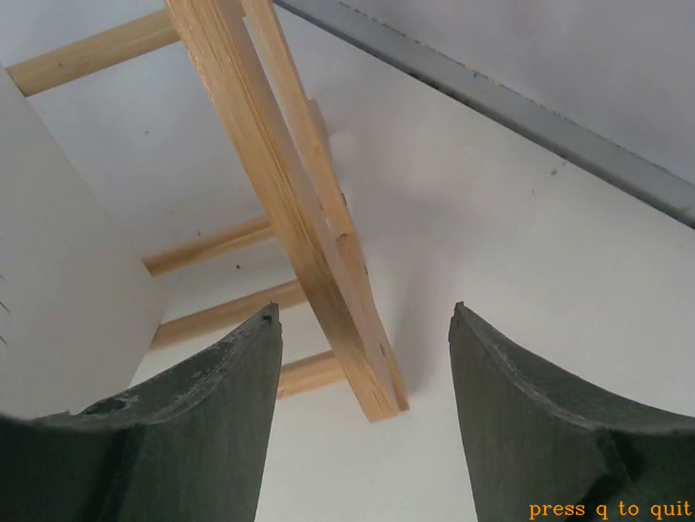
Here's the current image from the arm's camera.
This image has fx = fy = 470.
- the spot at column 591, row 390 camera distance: 8.3 cm
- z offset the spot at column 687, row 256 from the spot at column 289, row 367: 6.1 cm
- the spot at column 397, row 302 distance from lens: 30.2 cm
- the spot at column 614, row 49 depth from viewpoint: 24.7 cm
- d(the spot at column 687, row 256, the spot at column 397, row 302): 18.4 cm
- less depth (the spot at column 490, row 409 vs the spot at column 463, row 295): the spot at column 490, row 409
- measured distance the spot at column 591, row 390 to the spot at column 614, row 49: 23.8 cm
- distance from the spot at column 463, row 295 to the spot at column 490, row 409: 20.2 cm
